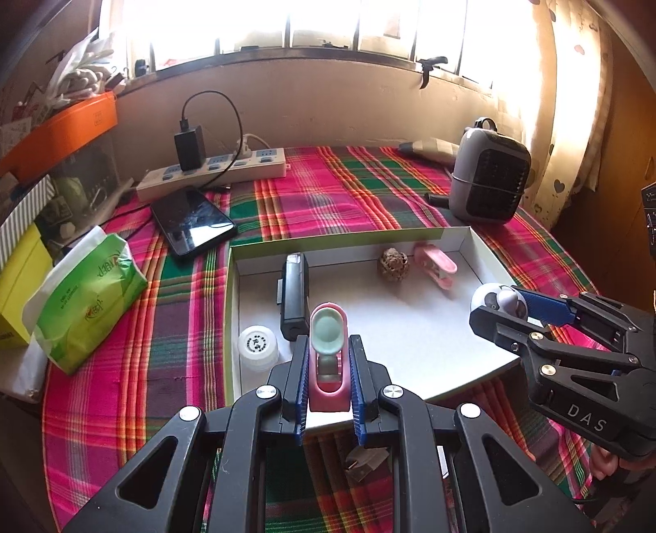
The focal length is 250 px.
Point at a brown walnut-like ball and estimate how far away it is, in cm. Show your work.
Position in the image: (392, 265)
Endpoints: (385, 280), (400, 252)
Size in the image = sqrt((400 - 385)^2 + (280 - 252)^2) = 32 px
Physical size: about 2.7 cm
Distance = focal length * physical size / size in the image = 250 * 2.7 / 32 = 21.1 cm
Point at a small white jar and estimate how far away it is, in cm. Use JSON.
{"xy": [257, 349], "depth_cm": 15.3}
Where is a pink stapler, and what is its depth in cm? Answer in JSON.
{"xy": [435, 267], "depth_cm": 21.6}
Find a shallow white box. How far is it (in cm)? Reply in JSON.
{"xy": [451, 236], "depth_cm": 24.3}
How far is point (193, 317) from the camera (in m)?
0.19
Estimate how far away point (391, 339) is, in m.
0.18
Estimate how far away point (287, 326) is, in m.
0.17
